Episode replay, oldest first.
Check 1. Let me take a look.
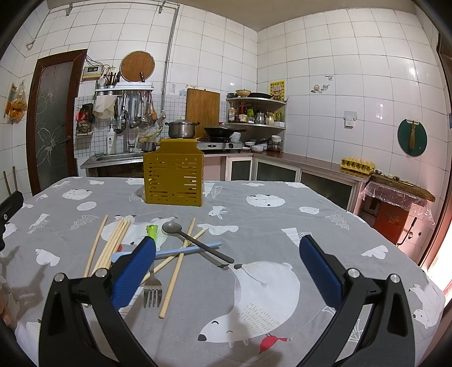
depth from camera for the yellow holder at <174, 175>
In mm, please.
412 millimeters
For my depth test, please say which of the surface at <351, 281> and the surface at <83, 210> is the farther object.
The surface at <83, 210>
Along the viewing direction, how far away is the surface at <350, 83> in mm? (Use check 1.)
1201 millimeters
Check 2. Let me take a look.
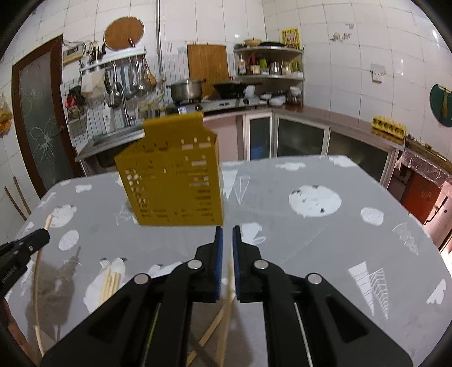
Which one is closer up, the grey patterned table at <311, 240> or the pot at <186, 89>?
The grey patterned table
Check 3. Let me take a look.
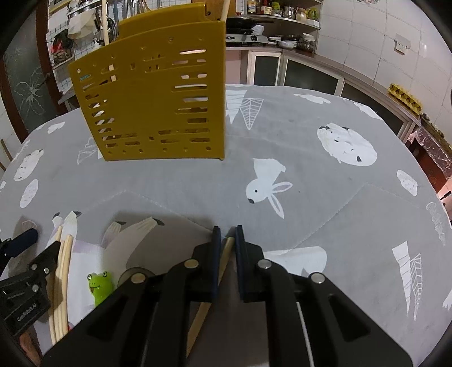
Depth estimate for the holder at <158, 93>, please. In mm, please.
122 millimeters
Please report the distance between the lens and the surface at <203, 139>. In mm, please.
160 millimeters
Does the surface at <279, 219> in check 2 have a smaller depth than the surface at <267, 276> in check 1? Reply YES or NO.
NO
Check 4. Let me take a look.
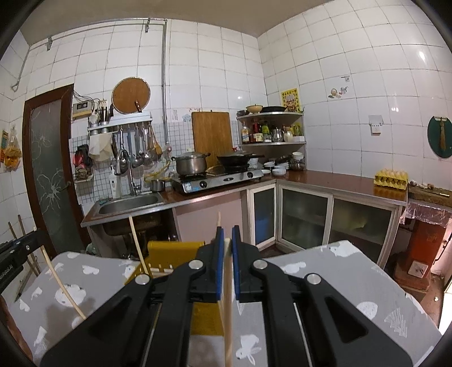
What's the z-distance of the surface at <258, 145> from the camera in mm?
1929 millimeters
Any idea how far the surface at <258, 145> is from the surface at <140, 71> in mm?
1522 millimeters
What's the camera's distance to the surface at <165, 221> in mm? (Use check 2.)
272 millimeters
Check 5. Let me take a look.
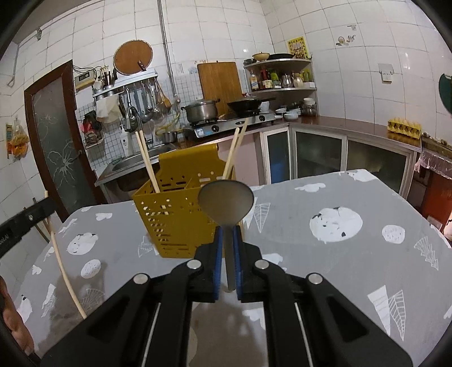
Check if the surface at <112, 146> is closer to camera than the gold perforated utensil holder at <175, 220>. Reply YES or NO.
NO
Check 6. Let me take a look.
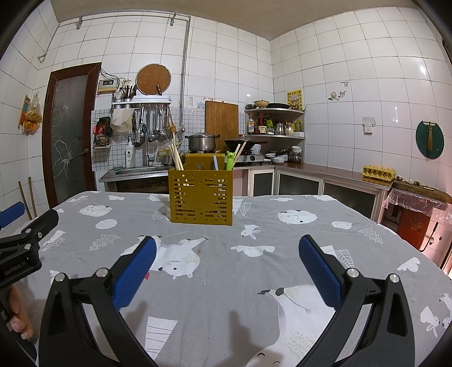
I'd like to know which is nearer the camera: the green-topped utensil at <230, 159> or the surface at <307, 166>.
The green-topped utensil at <230, 159>
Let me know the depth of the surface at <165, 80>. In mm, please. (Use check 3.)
113 millimeters
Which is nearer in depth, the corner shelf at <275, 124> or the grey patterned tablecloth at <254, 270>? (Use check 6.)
The grey patterned tablecloth
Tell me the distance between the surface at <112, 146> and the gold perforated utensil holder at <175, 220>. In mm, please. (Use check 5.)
1462 millimeters
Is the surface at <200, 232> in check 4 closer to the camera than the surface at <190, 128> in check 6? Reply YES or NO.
YES
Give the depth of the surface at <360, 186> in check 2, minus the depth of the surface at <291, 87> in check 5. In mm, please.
-1164 millimeters
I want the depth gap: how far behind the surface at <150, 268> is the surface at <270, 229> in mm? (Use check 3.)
22 millimeters
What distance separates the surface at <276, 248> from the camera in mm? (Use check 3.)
118 millimeters
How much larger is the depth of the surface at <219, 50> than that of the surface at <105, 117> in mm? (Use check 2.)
293 millimeters
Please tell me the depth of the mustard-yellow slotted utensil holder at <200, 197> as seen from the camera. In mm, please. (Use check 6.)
398 millimeters
